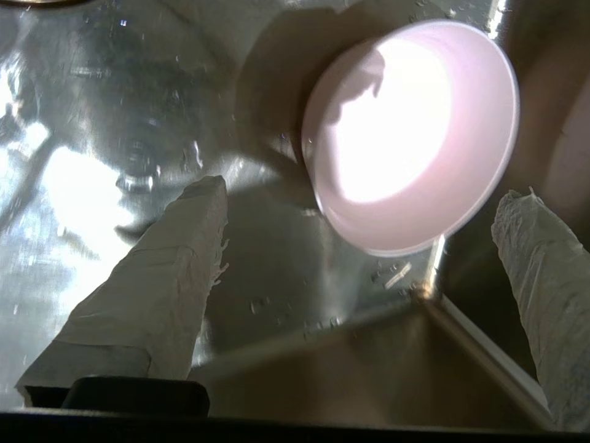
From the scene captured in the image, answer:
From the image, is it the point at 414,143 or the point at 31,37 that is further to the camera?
the point at 414,143

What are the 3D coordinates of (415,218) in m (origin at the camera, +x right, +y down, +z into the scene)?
(0.073, -0.002, 0.235)

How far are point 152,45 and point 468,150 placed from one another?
178 mm

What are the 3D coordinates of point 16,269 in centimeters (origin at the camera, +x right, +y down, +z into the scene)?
(-13.8, 2.4, 20.6)

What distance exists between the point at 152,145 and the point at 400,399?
216 millimetres

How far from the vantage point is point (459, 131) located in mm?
231

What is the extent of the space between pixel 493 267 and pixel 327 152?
154 millimetres

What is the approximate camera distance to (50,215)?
7.98 inches

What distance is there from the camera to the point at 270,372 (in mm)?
270

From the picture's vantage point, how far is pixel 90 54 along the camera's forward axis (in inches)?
7.11

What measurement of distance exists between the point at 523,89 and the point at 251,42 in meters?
0.164

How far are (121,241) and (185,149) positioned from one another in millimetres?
62

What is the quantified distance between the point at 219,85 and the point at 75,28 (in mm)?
65

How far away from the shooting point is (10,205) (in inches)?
7.63

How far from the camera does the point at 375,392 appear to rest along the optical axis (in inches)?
10.17

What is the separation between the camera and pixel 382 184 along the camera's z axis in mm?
246

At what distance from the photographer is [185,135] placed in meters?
0.213

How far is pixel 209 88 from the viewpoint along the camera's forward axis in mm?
208

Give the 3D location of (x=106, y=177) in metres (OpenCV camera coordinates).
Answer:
(-0.094, -0.022, 0.206)
